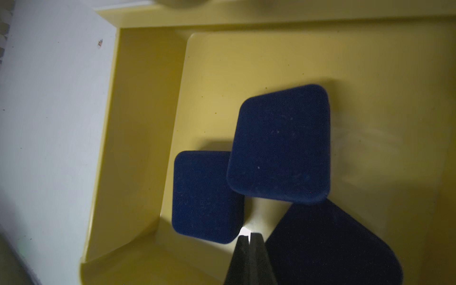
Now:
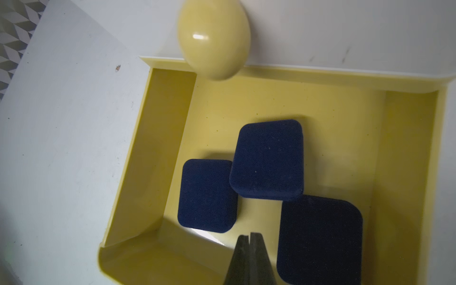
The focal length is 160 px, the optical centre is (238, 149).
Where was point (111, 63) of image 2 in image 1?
[92, 38]
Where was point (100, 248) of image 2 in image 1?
[81, 263]
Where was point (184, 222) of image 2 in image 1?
[179, 229]
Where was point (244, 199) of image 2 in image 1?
[253, 199]
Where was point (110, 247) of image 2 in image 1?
[94, 261]
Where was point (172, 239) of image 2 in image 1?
[171, 243]
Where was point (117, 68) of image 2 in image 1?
[100, 43]
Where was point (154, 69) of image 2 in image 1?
[121, 30]
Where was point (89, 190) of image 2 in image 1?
[85, 186]
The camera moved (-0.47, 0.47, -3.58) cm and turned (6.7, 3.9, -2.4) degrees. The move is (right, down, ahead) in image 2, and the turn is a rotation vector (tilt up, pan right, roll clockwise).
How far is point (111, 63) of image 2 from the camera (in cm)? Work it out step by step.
Same point in image 1: (92, 38)
Lens distortion: small, but non-square pixels can throw off triangulation
Estimated depth ≈ 25.0 cm
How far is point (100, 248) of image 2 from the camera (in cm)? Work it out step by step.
Same point in image 1: (81, 263)
Lens distortion: small, but non-square pixels can throw off triangulation
Estimated depth ≈ 12.6 cm
